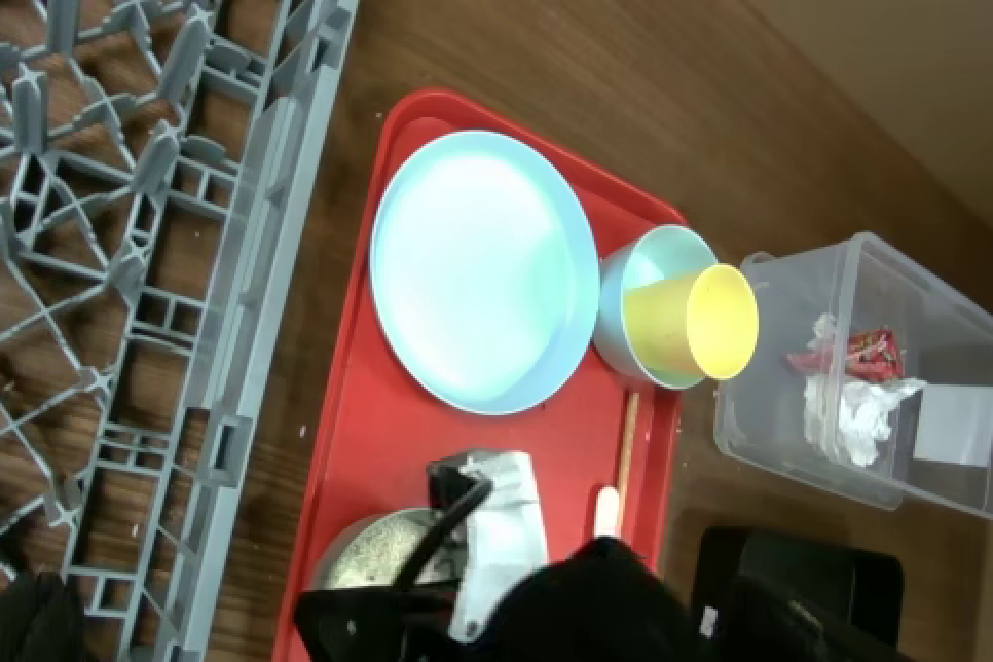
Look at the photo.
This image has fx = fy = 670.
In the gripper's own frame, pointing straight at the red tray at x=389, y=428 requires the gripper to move down.
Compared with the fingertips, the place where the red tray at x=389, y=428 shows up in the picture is higher.
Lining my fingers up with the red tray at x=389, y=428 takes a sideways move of 0.9 cm to the left.
